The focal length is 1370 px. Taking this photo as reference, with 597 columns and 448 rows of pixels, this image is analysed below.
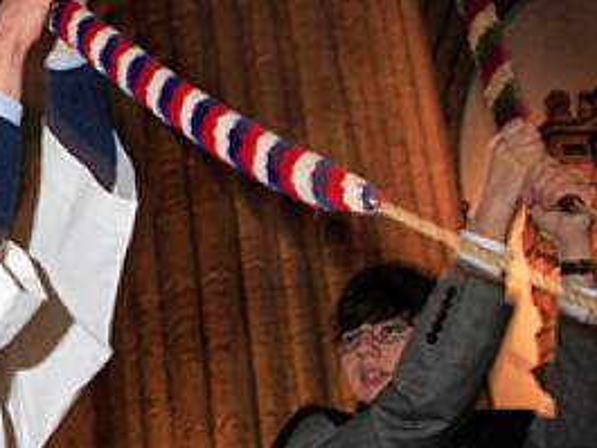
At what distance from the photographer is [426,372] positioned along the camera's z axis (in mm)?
2144

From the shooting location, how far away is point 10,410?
6.81ft

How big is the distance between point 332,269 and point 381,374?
139 inches

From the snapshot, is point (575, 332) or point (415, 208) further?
point (415, 208)

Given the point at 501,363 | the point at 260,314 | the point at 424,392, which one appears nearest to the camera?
the point at 424,392

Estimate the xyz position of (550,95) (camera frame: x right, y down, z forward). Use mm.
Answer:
(1671, -856, 9370)

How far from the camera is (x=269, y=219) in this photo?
614cm

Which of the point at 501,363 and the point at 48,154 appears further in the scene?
the point at 501,363

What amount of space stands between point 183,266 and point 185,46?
1125 millimetres

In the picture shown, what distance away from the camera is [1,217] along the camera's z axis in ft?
5.73

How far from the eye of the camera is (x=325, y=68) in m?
6.41

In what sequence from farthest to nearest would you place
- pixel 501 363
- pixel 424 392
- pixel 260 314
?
1. pixel 501 363
2. pixel 260 314
3. pixel 424 392

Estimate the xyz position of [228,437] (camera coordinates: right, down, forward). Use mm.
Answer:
(-292, 894, 5740)

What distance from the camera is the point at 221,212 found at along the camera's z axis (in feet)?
20.4

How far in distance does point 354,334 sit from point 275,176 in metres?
0.85

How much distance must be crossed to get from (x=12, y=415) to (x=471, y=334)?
0.72 m

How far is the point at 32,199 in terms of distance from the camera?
7.22 feet

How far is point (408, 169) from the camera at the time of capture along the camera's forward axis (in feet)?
21.3

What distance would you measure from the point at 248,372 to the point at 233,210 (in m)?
0.78

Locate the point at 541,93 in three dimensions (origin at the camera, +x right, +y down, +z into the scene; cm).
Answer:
(162, -88, 943)

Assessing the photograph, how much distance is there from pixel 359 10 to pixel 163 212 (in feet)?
4.60

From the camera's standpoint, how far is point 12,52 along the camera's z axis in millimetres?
1895
